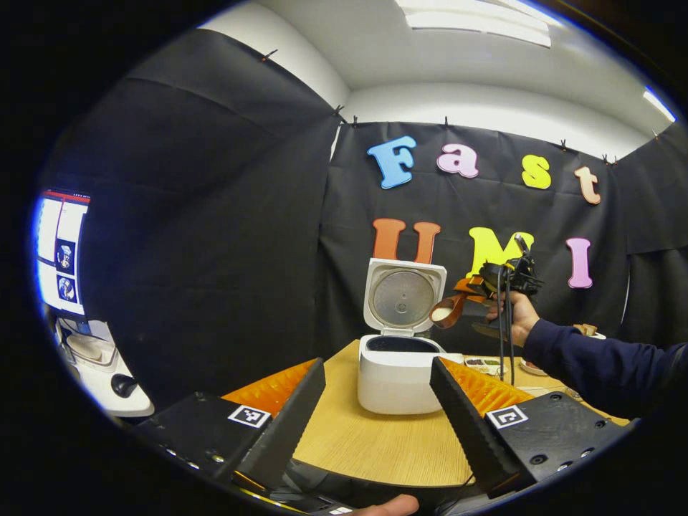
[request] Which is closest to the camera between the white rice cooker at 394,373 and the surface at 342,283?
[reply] The white rice cooker at 394,373.
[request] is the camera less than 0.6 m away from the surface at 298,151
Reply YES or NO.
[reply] NO.
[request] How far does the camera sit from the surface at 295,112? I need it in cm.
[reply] 83.8 cm.
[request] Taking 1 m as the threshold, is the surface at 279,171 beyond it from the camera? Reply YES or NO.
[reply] NO.
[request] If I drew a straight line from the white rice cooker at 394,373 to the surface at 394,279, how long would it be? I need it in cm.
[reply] 30.2 cm.
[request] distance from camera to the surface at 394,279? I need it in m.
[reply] 0.600 m.
